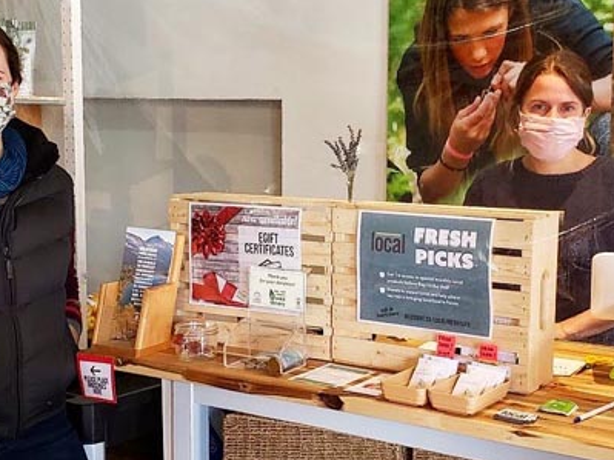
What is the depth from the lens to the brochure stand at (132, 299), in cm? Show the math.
Edges: (142, 228), (123, 355)
Real size across the view ≈ 29.2 cm
Size in pixels = √((142 − 123)² + (355 − 228)²) = 128 px
Focal length ≈ 1020 px
Depth = focal length × real size / size in pixels = 1020 × 29.2 / 128 = 232.7 cm
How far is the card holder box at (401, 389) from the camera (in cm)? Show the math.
Edges: (381, 389), (427, 389)
Real size across the view ≈ 8.7 cm
Size in pixels = 427 − 381 = 46 px
Depth = focal length × real size / size in pixels = 1020 × 8.7 / 46 = 192.9 cm
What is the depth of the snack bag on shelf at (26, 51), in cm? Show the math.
Edges: (12, 18), (32, 95)
Real size across the view ≈ 22.4 cm
Size in pixels = √((32 − 12)² + (95 − 18)²) = 80 px
Depth = focal length × real size / size in pixels = 1020 × 22.4 / 80 = 285.6 cm
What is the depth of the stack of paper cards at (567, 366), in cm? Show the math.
Edges: (552, 363), (586, 365)
Real size across the view ≈ 7.2 cm
Size in pixels = √((586 − 552)² + (365 − 363)²) = 34 px
Depth = focal length × real size / size in pixels = 1020 × 7.2 / 34 = 216.0 cm
